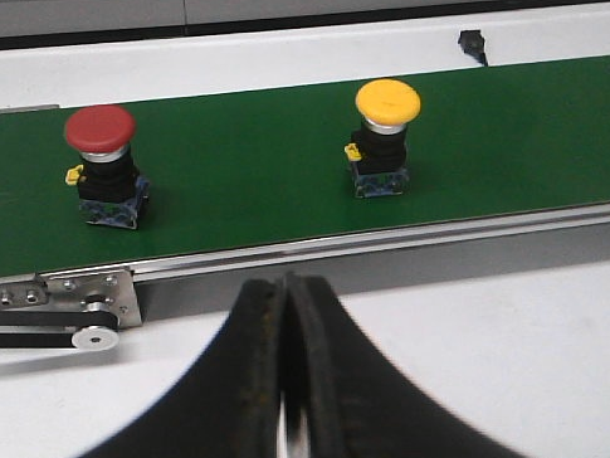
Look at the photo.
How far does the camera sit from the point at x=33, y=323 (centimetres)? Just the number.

36.1

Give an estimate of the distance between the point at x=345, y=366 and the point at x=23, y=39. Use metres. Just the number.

0.629

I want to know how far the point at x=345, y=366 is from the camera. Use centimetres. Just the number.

8.6

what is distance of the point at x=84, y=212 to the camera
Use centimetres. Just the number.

38.2

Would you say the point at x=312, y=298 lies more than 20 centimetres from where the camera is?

no

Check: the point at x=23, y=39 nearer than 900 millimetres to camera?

yes

